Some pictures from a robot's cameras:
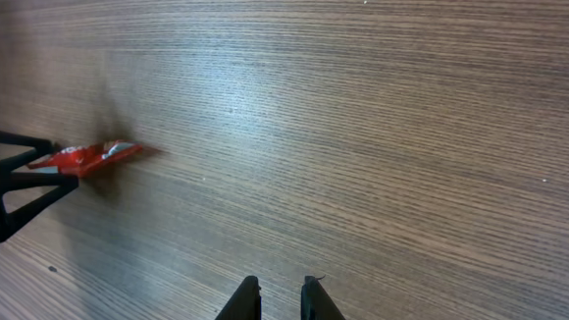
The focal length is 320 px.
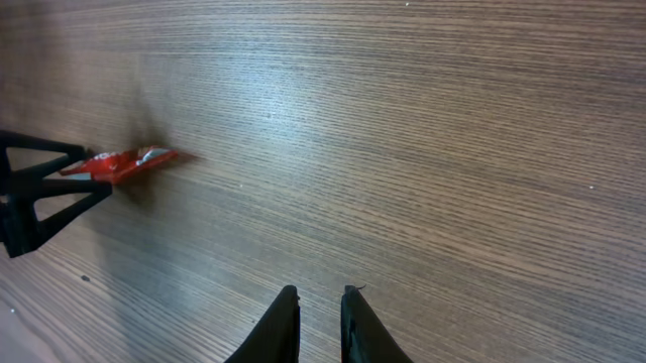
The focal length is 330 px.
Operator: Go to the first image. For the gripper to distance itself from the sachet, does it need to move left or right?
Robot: right
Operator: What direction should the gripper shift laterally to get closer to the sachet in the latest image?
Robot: left
